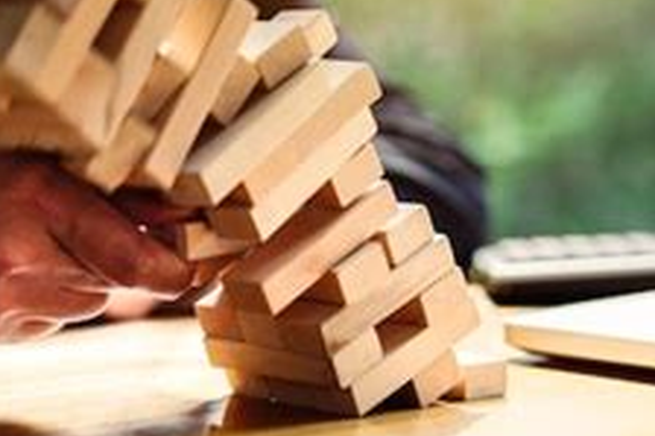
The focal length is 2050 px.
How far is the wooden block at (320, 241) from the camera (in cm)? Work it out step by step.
Edges: (236, 305), (384, 183)
Physical size ≈ 9.6 cm
Size in the image = √((384 − 236)² + (305 − 183)²) = 192 px
Distance = focal length × physical size ÷ size in the image = 2050 × 9.6 ÷ 192 = 102.5 cm
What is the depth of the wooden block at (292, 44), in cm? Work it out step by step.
Edges: (253, 65), (330, 16)
Physical size ≈ 4.4 cm
Size in the image = √((330 − 253)² + (65 − 16)²) = 91 px
Distance = focal length × physical size ÷ size in the image = 2050 × 4.4 ÷ 91 = 99.1 cm
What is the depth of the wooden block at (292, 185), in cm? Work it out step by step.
Edges: (219, 232), (375, 126)
Physical size ≈ 9.0 cm
Size in the image = √((375 − 219)² + (232 − 126)²) = 189 px
Distance = focal length × physical size ÷ size in the image = 2050 × 9.0 ÷ 189 = 97.6 cm
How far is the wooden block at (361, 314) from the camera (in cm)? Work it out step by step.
Edges: (279, 344), (453, 261)
Physical size ≈ 9.9 cm
Size in the image = √((453 − 279)² + (344 − 261)²) = 193 px
Distance = focal length × physical size ÷ size in the image = 2050 × 9.9 ÷ 193 = 105.2 cm
